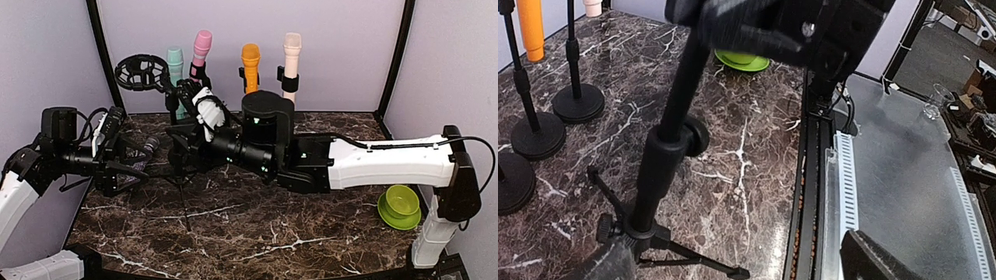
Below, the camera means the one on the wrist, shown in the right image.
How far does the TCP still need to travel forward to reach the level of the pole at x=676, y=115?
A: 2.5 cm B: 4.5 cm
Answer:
B: 4.5 cm
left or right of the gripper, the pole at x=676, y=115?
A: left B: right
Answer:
A: left
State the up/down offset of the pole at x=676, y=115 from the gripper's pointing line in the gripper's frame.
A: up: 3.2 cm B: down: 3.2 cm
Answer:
A: up: 3.2 cm
